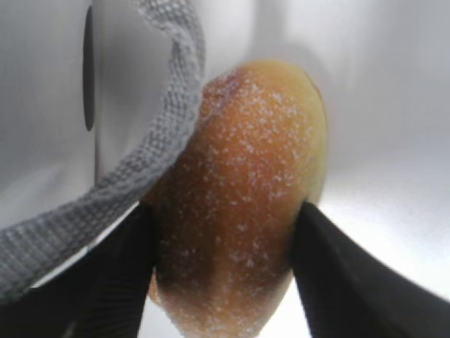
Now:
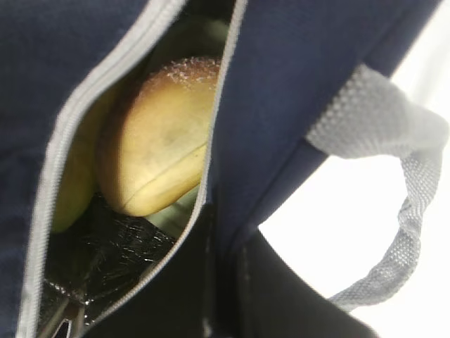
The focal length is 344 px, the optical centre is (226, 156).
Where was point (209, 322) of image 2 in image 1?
on the gripper
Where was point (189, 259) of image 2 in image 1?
on the gripper
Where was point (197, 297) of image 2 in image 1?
on the gripper
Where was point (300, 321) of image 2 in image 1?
on the gripper
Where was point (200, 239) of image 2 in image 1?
on the gripper
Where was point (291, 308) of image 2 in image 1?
on the gripper
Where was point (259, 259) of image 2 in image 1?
on the gripper
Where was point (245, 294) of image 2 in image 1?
on the gripper
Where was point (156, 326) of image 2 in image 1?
on the gripper
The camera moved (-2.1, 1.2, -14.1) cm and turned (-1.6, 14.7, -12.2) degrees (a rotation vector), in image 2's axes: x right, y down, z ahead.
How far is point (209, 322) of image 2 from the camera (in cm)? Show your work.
In image 1: it moves with the camera, so can't triangulate
Depth by eye ≈ 6.0 cm
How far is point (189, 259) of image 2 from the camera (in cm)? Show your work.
In image 1: it moves with the camera, so can't triangulate
Depth by eye ≈ 8.3 cm
